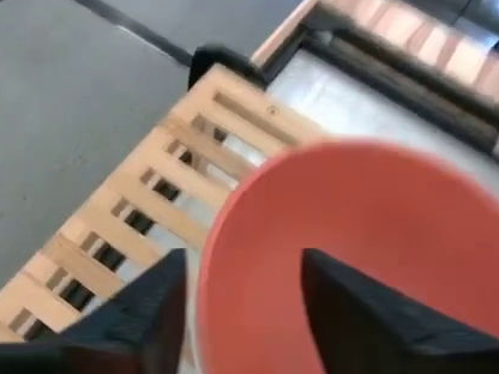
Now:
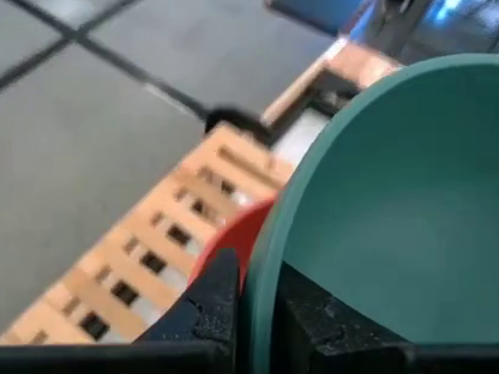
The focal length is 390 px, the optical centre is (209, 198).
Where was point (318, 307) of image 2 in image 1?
on the gripper
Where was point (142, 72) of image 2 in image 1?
[113, 12]
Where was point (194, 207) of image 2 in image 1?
[183, 158]
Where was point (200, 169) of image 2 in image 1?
[193, 119]
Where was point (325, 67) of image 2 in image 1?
[318, 1]
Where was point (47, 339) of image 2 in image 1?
[31, 315]
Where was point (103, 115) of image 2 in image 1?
[75, 59]
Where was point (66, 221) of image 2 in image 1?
[42, 173]
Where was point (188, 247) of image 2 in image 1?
[183, 206]
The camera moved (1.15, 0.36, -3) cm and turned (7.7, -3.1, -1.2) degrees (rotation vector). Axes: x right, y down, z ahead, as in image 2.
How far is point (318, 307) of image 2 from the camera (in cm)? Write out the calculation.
Same point in image 1: it moves with the camera, so can't triangulate
Depth ≈ 7.0 cm
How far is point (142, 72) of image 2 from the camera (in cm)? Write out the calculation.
Same point in image 1: (113, 12)
Lens distortion: small
Without the rotation = (113, 12) rotated by (-7.7, 3.1, 1.2) degrees = (143, 73)
Disparity in x = 143 - 142 = 1 px, too small to triangulate
Depth ≈ 175.4 cm
